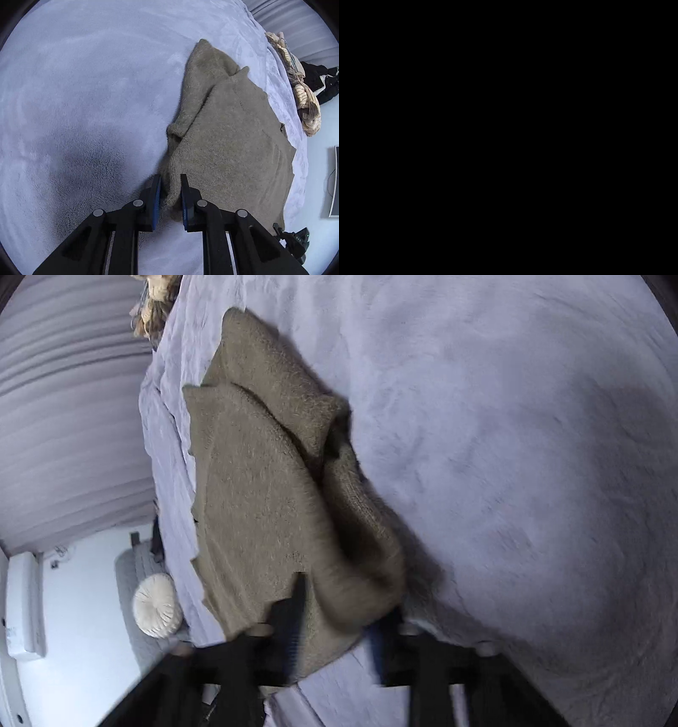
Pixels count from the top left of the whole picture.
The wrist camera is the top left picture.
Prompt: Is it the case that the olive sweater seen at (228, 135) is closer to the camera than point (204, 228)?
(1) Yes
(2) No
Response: 2

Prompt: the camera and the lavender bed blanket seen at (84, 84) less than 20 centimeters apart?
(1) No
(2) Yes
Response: 2

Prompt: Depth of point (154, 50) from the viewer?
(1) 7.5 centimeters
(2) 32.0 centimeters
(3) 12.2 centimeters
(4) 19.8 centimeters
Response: 3

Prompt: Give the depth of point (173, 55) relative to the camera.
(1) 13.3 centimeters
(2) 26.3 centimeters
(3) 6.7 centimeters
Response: 1

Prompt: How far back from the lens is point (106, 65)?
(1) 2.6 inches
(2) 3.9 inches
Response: 2

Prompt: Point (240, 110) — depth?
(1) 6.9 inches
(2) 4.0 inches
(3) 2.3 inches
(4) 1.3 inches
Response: 1

